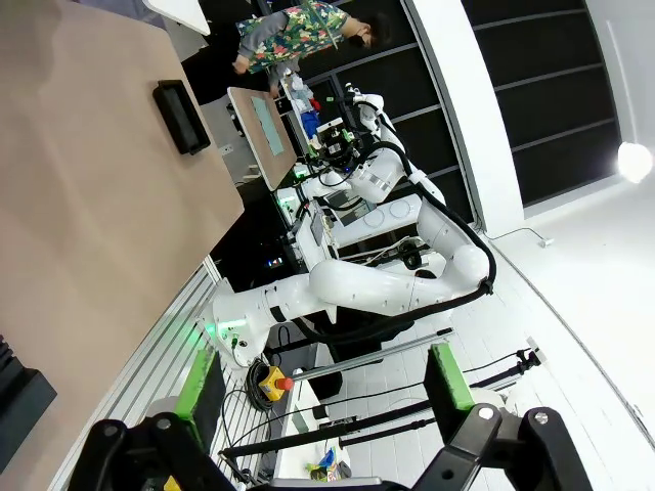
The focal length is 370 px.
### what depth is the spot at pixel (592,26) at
Approximately 367.5cm

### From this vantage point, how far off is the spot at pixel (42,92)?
Approximately 37.4cm

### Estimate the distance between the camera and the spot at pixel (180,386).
Approximately 70.9cm

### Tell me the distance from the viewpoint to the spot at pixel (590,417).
Approximately 191.9cm

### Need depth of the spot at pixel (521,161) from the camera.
Approximately 453.4cm

